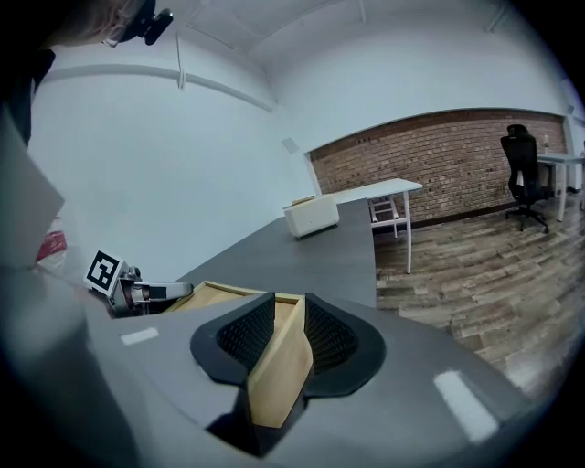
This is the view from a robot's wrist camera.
Operator: depth check: point (303,234) vs point (224,222), which is farther
Robot: The farther one is point (224,222).
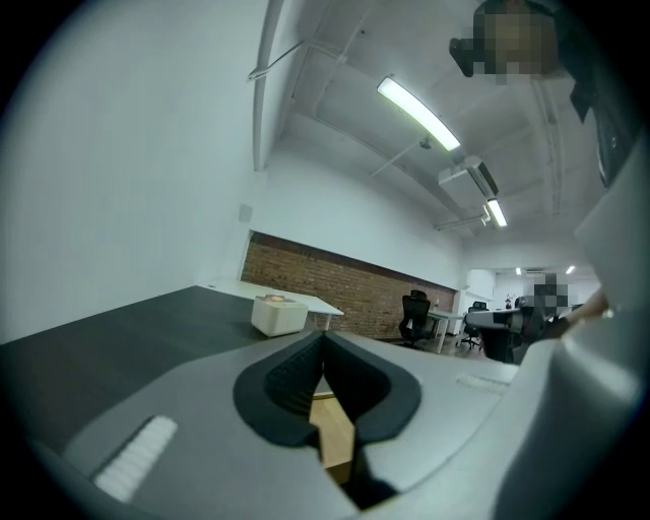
Operator: depth check: point (376,182) vs point (375,146), which is farther
Robot: The farther one is point (376,182).
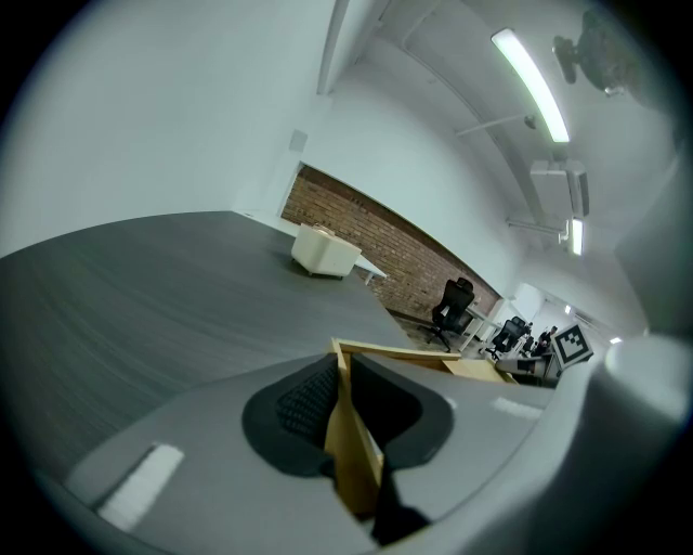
Operator: depth check: point (389,207) vs point (386,272), which is farther
Robot: The farther one is point (386,272).
